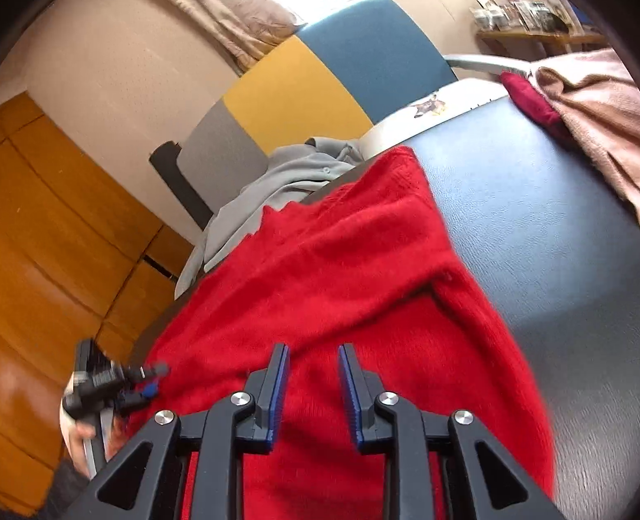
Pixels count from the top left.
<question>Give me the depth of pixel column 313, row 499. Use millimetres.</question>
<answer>96</answer>
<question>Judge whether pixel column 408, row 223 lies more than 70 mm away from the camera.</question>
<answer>yes</answer>
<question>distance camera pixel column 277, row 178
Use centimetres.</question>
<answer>73.6</answer>
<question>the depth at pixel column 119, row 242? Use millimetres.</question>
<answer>1077</answer>
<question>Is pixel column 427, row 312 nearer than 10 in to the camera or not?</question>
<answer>yes</answer>
